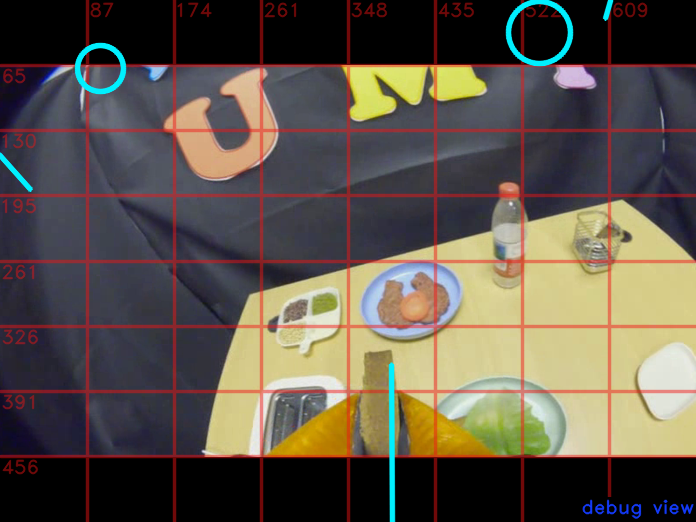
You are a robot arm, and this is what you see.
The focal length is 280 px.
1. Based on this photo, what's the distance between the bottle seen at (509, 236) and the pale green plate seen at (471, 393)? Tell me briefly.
Around 11.8 inches.
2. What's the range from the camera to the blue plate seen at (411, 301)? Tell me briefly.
About 20.8 inches from the camera.
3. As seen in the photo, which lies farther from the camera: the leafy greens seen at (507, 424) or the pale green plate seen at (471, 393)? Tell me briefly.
The pale green plate.
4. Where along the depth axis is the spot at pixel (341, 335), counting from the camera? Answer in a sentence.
It's about 22.1 inches away.
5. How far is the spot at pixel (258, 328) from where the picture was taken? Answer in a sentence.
I'd estimate 26.5 inches.
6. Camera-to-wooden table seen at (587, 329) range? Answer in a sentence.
It's 13.4 inches away.
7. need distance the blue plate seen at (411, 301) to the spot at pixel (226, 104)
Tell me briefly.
roughly 27.9 inches
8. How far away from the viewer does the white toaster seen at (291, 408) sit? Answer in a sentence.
The camera is 11.5 inches from the white toaster seen at (291, 408).
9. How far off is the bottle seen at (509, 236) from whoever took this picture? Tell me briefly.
Maybe 16.2 inches.
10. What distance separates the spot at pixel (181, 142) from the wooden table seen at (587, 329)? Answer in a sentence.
I'd say 41.2 inches.
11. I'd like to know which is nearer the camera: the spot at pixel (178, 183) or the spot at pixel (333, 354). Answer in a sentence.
The spot at pixel (333, 354) is closer to the camera.
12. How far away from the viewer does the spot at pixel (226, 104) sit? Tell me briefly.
About 21.7 inches.
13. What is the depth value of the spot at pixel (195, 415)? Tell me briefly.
Looks like 26.5 inches.
